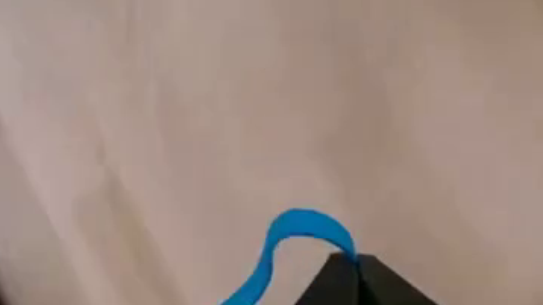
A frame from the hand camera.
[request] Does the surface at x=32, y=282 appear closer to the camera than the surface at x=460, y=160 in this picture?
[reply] No.
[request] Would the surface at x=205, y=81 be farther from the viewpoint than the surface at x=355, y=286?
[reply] Yes.
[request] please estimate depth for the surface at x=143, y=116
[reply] 10.5 inches.
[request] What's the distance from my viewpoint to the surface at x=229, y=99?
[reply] 10.0 inches.
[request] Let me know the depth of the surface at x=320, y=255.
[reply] 9.1 inches.
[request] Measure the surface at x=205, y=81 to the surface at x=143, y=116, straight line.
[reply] 1.5 inches.
